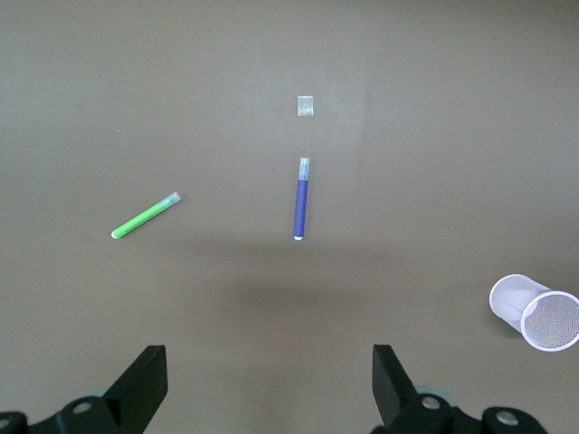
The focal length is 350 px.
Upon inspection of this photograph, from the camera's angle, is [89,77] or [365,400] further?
[365,400]

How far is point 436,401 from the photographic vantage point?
0.338 ft

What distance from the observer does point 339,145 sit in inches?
21.78

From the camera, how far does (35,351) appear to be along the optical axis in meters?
0.62

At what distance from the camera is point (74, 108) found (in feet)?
1.84

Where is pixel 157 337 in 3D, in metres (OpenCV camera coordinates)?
(-0.236, 0.205, 0.612)

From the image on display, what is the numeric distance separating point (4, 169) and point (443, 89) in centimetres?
72.4

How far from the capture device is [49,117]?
1.852 feet

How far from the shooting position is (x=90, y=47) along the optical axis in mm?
547

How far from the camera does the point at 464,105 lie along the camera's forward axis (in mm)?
537

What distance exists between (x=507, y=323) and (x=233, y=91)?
0.59 meters

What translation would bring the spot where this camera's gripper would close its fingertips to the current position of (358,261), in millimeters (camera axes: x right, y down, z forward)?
(120, 5, 415)

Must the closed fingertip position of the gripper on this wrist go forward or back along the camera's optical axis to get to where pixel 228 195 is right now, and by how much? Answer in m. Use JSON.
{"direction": "forward", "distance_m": 0.407}

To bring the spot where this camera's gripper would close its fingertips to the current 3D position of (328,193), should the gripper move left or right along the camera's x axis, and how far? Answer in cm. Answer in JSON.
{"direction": "right", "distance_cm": 6.9}

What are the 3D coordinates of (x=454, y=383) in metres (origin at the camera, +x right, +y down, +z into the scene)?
(0.282, 0.283, 0.604)

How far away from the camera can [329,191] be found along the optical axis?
22.22 inches

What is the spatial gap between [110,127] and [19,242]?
0.26 m

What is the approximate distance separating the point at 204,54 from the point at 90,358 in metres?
0.56

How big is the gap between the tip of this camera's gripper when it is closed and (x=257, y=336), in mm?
464

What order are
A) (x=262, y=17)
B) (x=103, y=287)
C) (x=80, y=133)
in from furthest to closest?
(x=103, y=287) > (x=80, y=133) > (x=262, y=17)

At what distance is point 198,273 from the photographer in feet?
1.94

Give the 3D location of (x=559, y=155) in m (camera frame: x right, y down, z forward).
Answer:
(0.417, -0.103, 0.542)

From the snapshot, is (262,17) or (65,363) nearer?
(262,17)

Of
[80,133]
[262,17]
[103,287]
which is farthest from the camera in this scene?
[103,287]

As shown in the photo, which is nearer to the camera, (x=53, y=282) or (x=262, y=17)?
(x=262, y=17)

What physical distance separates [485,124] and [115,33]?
1.946ft

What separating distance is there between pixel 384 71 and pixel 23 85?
573 millimetres
